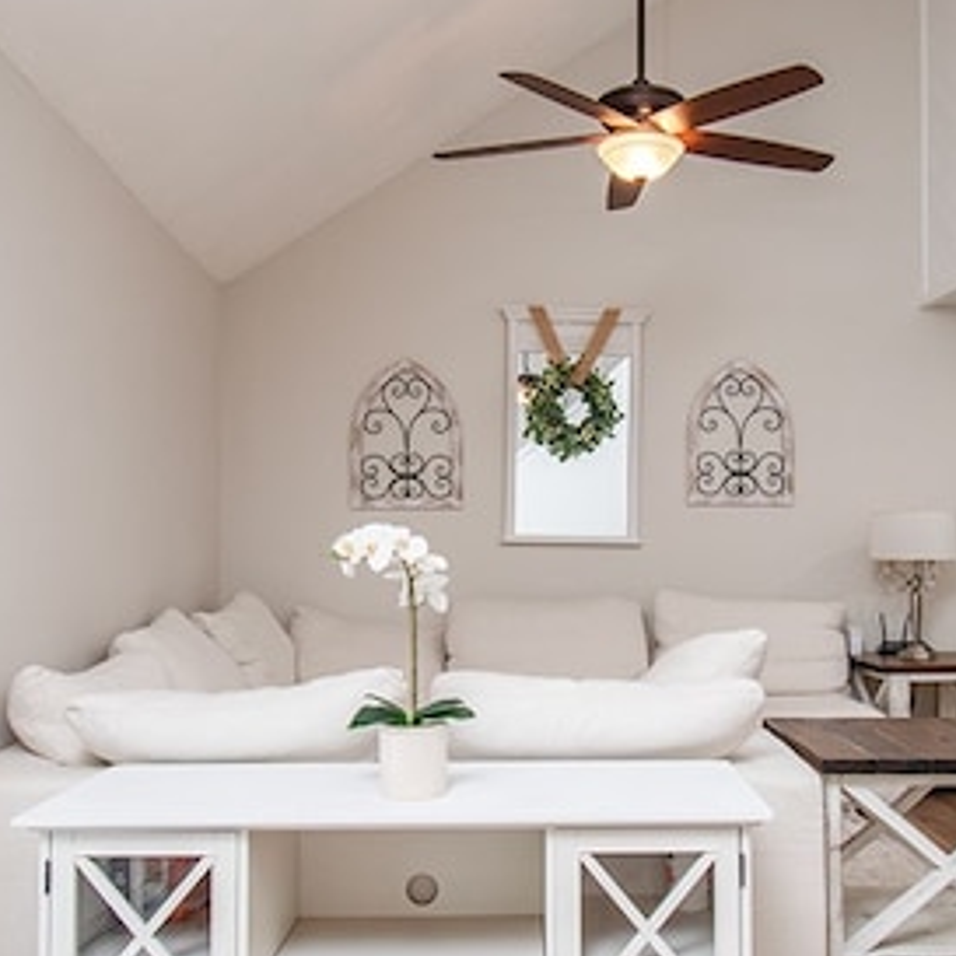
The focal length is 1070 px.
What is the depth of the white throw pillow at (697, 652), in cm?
282.6
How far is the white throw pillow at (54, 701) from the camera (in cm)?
253.7
